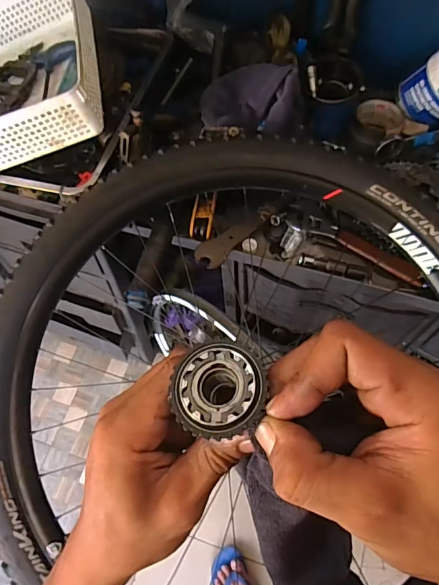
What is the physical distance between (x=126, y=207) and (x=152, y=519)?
0.474m

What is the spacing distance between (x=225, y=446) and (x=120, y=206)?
463 mm

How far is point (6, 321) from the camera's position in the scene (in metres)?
0.588

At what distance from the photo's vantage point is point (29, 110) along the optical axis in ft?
1.862

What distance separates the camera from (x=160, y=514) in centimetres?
21.6

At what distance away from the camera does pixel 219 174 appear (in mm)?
614

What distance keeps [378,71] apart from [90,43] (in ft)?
1.606

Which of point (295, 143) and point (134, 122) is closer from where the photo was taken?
point (295, 143)

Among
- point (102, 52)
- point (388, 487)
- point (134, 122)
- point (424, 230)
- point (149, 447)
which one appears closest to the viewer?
point (388, 487)

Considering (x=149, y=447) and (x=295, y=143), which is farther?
(x=295, y=143)

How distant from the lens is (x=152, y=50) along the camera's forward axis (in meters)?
0.774

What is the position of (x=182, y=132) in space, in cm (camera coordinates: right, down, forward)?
(-6.3, -27.2, 73.0)

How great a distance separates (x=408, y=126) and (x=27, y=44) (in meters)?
0.685

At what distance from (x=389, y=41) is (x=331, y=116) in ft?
0.482

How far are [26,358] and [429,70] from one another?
0.749 meters

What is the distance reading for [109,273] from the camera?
3.198ft

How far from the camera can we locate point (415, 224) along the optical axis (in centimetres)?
57.6

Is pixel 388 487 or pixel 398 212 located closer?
pixel 388 487

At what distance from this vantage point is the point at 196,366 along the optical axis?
0.707 feet

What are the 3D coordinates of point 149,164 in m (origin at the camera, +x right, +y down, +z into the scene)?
(-0.099, -0.180, 0.605)

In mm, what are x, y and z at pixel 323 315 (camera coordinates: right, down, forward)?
(187, 41, 775)

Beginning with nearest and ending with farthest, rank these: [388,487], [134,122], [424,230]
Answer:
1. [388,487]
2. [424,230]
3. [134,122]

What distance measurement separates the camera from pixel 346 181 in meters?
0.593
